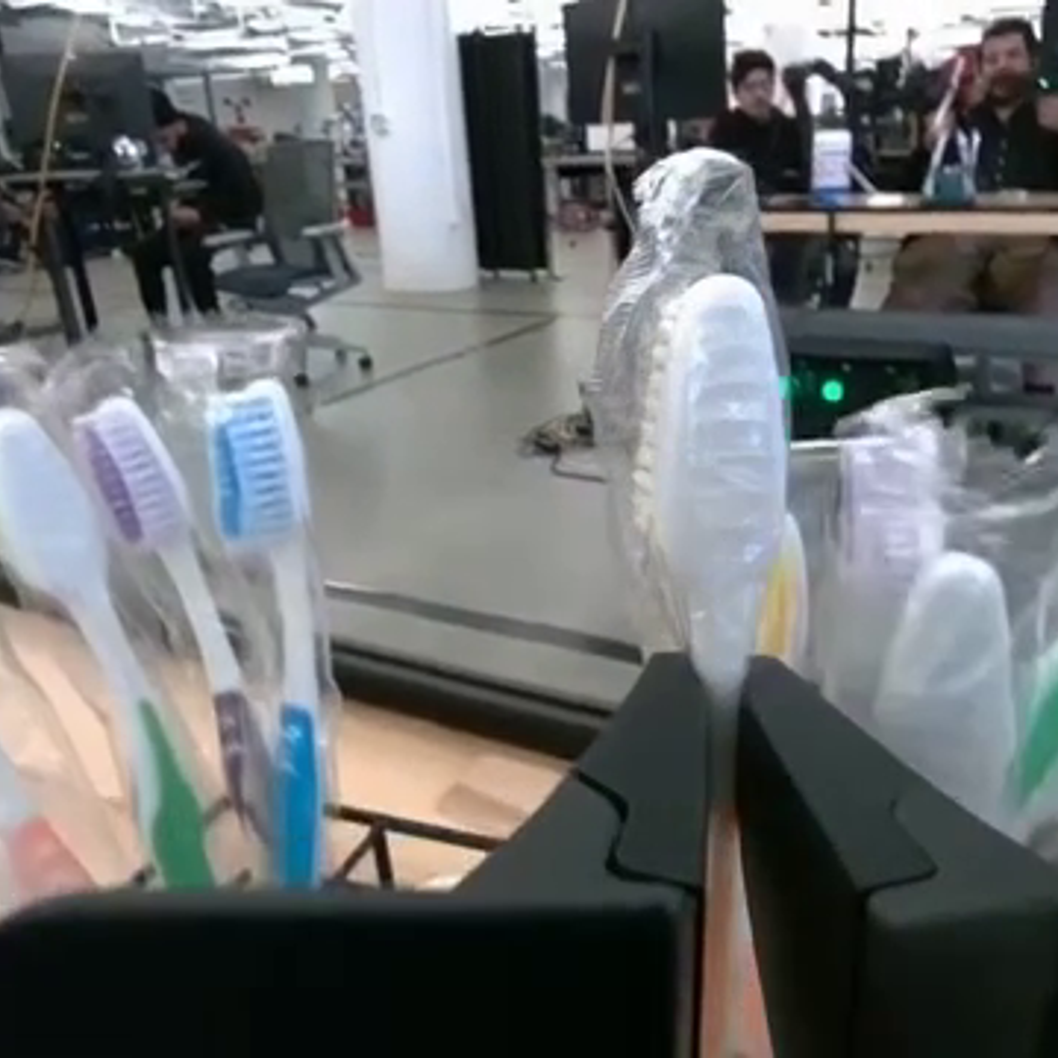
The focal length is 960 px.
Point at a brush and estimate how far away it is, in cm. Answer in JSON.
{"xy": [127, 456], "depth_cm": 16.4}
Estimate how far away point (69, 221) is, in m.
4.43
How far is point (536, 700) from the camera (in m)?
0.41
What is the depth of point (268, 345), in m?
0.18
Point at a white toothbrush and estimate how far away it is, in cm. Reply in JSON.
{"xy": [27, 501], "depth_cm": 15.0}
